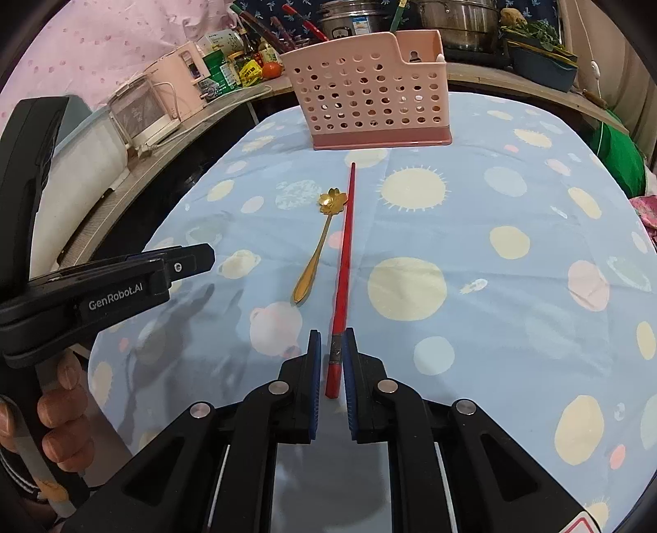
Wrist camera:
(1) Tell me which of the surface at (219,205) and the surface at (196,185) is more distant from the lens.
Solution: Of the pair the surface at (219,205) and the surface at (196,185), the one farther out is the surface at (196,185).
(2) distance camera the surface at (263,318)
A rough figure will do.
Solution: In this image, the depth of the surface at (263,318) is roughly 7 inches.
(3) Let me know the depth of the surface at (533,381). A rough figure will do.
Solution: The range from the camera to the surface at (533,381) is 4 inches.
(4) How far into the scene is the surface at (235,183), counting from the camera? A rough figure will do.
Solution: The camera depth at the surface at (235,183) is 13 inches.
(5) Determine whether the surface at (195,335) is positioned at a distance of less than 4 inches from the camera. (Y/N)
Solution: N
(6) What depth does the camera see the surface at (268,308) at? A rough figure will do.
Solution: The picture puts the surface at (268,308) at a depth of 7 inches.
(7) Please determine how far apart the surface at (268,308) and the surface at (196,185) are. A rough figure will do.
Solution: The surface at (268,308) and the surface at (196,185) are 12 inches apart.
